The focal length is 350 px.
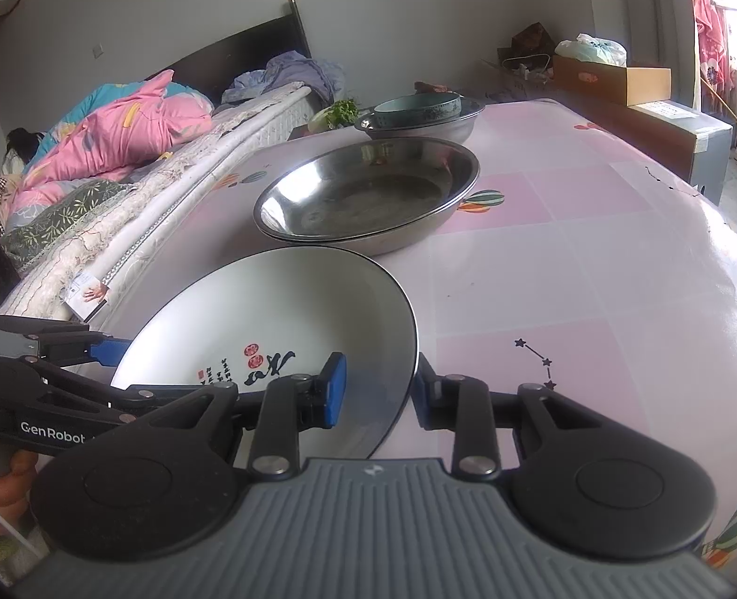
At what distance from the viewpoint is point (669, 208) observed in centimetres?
21.3

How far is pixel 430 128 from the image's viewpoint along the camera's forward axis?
34.3 centimetres

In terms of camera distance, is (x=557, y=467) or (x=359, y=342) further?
(x=359, y=342)

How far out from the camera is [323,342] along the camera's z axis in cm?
18.2

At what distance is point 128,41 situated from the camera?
1.40 m

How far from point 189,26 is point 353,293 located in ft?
7.55

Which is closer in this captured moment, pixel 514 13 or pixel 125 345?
pixel 125 345

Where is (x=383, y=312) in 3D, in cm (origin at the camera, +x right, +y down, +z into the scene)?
(0.7, 0.6, 16.3)

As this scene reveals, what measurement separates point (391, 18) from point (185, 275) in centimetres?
186.9

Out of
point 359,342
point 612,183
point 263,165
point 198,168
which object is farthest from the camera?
point 198,168

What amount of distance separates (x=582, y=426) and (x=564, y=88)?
121.7 centimetres

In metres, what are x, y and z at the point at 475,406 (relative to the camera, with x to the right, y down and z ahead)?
(0.026, 0.026, 0.080)

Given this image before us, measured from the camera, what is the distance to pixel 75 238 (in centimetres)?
34.8

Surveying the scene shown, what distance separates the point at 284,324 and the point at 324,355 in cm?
3.5

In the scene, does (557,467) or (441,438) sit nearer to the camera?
(557,467)

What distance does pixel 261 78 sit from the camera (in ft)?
4.66

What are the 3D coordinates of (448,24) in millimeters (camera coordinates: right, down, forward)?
(429, -1470, 1419)

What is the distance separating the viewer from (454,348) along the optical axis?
0.596 ft

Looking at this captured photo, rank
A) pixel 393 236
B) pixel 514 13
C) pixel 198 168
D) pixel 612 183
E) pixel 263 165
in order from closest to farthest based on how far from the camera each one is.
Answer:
pixel 393 236 → pixel 612 183 → pixel 263 165 → pixel 198 168 → pixel 514 13

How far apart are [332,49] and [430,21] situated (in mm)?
567

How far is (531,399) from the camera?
0.261 feet

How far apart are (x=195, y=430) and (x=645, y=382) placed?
0.19 metres

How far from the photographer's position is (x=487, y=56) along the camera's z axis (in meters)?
1.51
